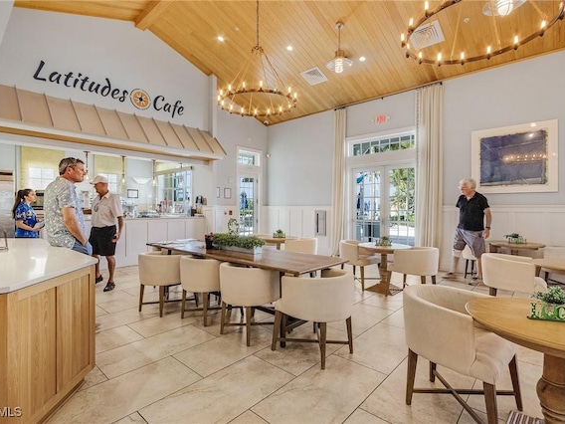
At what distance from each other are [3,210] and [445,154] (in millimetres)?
10505

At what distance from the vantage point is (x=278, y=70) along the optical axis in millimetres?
6762

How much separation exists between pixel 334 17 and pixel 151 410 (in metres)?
5.99

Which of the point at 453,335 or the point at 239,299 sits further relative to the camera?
the point at 239,299

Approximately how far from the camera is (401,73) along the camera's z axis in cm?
619

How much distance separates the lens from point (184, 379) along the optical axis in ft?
7.39

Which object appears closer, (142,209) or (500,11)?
(500,11)

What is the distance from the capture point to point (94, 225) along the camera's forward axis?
4682 millimetres

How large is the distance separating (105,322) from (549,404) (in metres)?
3.82

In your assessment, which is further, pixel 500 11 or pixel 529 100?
pixel 529 100

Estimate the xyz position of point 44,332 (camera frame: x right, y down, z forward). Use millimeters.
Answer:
(-1411, 715, 1683)

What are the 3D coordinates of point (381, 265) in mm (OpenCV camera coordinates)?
(1569, 847, 4740)

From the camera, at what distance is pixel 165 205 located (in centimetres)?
891

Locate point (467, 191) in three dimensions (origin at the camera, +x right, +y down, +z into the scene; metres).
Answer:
(3.20, -0.35, 5.23)

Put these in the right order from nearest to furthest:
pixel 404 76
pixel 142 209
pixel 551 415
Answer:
pixel 551 415
pixel 404 76
pixel 142 209

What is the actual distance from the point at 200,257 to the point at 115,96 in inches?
185

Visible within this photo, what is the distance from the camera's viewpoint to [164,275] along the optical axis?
3.49 metres

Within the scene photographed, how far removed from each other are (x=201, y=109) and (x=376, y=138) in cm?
454

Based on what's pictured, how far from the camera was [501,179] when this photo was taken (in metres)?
5.55

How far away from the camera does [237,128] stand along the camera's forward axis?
865cm

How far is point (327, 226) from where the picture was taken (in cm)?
802

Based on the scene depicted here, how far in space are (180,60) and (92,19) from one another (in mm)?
1936

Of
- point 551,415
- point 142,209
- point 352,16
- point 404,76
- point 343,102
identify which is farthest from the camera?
point 142,209
